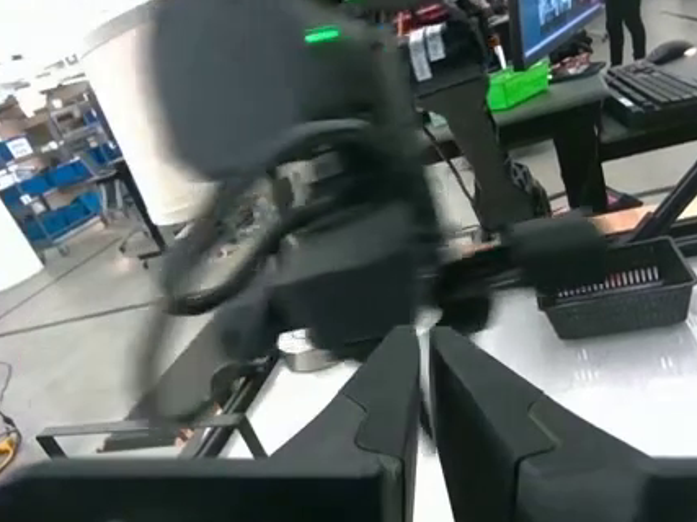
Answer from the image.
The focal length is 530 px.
* **the point at (x=38, y=64) distance from lens:** 4.95 m
* **the point at (x=537, y=415) depth estimate:** 0.07 m
* **the point at (x=97, y=211) vs the point at (x=580, y=82) nearer:** the point at (x=580, y=82)
* **the point at (x=30, y=92) camera range:** 4.99 m
* **the point at (x=358, y=420) depth (from camera):** 0.07 m
* **depth to the point at (x=425, y=230):** 0.19 m
* **Euclidean distance the point at (x=38, y=64) to the point at (x=30, y=92):** 0.27 m
* **dist the point at (x=358, y=420) to the point at (x=97, y=211):** 6.07 m
